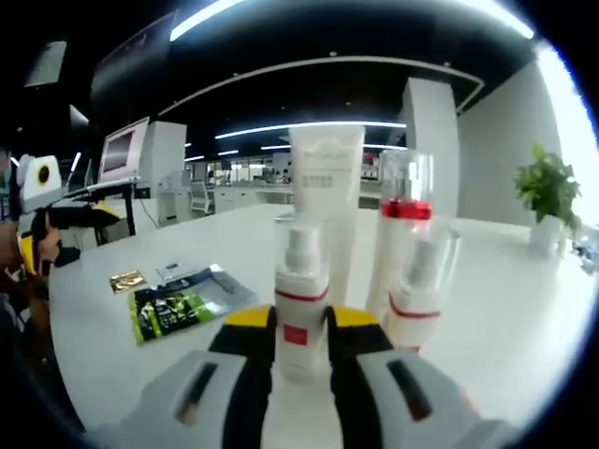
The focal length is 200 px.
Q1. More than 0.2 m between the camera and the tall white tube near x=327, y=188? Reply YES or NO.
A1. NO

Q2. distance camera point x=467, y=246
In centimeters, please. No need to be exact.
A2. The camera is 39 cm from point x=467, y=246.

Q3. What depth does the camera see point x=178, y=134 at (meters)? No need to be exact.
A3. Looks like 3.76 m.

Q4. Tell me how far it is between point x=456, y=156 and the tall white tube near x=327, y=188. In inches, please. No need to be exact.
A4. I get 112 in.

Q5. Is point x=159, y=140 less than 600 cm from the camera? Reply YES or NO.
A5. YES

